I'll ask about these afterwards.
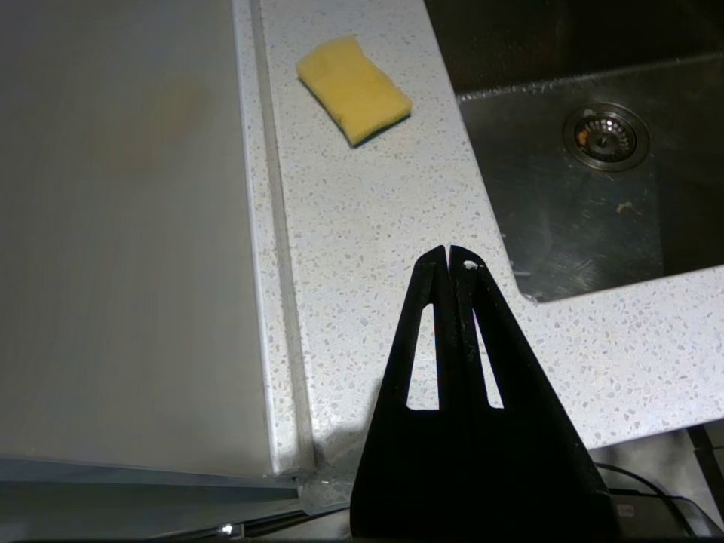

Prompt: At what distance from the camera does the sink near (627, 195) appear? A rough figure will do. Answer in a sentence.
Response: Its depth is about 615 millimetres.

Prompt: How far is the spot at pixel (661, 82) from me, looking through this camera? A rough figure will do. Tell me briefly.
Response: 688 millimetres.

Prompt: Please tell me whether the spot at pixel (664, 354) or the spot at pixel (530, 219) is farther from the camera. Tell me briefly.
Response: Probably the spot at pixel (530, 219).

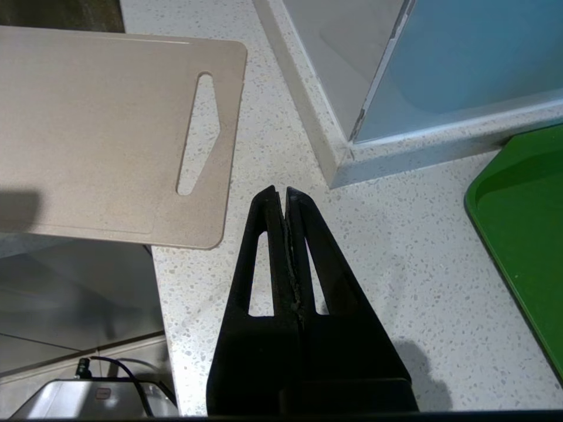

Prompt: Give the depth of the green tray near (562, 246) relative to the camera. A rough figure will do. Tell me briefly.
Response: Depth: 474 millimetres.

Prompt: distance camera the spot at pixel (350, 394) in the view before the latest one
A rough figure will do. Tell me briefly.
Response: About 324 millimetres from the camera.

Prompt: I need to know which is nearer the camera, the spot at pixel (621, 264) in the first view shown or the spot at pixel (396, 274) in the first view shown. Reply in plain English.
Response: Closer: the spot at pixel (396, 274) in the first view shown

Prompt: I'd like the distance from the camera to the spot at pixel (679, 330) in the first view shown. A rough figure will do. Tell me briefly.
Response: Close to 315 millimetres.

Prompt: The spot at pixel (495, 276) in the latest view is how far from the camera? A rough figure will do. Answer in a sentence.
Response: Its depth is about 449 millimetres.

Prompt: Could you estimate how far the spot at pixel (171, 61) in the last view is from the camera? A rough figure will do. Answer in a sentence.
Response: Its depth is about 488 millimetres.

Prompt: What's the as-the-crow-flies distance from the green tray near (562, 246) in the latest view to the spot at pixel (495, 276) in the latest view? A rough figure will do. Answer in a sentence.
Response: The distance is about 99 millimetres.

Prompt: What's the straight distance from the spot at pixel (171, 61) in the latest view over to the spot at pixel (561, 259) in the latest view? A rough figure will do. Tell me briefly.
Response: Around 541 millimetres, point to point.

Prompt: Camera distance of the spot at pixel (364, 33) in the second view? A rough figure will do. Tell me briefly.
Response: Estimated at 313 millimetres.

